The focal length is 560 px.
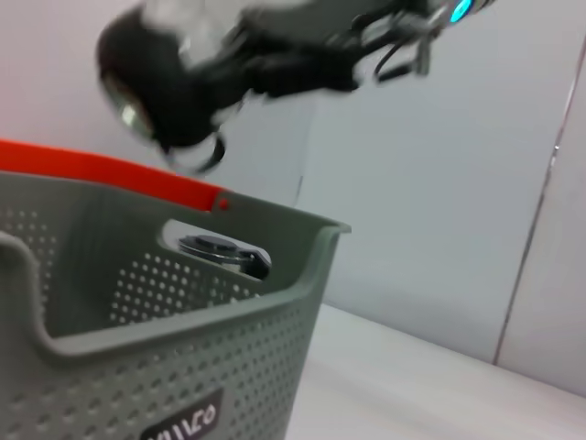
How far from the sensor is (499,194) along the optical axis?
0.837m

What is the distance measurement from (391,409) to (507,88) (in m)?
0.514

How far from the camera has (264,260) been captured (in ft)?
2.028

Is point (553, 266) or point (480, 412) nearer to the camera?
point (480, 412)

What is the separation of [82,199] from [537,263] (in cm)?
63.6

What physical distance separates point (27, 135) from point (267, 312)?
1.014 feet

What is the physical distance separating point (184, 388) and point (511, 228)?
2.298ft

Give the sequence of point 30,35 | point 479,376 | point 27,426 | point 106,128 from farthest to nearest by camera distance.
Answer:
point 479,376, point 106,128, point 30,35, point 27,426

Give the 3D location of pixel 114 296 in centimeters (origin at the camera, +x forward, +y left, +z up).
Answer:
(48.9, 15.0, -6.4)

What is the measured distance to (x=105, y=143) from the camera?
0.557 m

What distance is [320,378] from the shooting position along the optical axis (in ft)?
2.024

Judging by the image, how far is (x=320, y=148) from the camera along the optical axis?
3.190 feet

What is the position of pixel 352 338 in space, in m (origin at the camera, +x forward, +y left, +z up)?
(0.795, -0.094, -0.164)

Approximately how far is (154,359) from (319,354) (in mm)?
499

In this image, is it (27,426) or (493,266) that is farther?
(493,266)

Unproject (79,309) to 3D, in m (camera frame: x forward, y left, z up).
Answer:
(0.486, 0.179, -0.074)

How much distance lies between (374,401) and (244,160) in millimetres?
378

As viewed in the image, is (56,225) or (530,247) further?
(530,247)

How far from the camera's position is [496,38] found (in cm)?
84.0

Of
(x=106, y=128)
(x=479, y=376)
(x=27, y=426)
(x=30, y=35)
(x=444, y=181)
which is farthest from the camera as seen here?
(x=444, y=181)

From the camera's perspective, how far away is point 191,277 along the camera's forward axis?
1.523 ft

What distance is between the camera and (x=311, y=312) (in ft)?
1.195

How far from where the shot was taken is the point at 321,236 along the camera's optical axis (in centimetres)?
33.3
